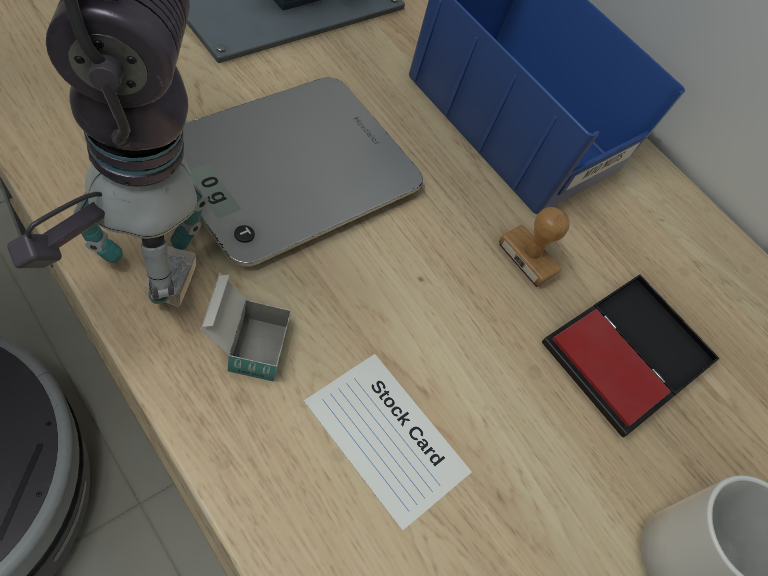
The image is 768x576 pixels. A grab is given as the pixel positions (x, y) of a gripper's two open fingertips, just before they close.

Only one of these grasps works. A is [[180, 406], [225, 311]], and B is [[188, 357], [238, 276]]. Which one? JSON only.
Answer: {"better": "B", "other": "finger_hits_object"}

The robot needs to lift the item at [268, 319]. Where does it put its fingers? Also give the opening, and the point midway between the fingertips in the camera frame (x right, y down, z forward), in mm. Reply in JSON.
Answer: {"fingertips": [[202, 366], [242, 276]], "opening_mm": 85, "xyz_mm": [-126, 25, 537]}

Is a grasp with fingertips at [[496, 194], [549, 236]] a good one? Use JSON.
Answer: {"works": false, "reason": "finger_hits_object"}

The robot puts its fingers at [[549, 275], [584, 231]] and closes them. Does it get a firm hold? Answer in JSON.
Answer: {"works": false, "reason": "slips"}

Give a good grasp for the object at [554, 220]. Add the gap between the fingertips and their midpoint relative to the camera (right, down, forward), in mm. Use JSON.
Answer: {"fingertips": [[517, 213], [572, 255]], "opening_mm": 64, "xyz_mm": [152, -50, 644]}

